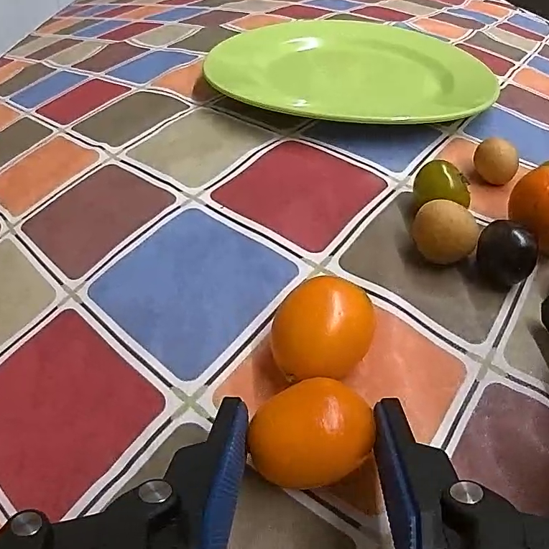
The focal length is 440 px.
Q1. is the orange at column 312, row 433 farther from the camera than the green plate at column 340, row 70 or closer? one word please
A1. closer

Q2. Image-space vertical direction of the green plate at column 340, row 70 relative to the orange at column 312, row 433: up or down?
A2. up

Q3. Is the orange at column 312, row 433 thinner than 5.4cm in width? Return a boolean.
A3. true

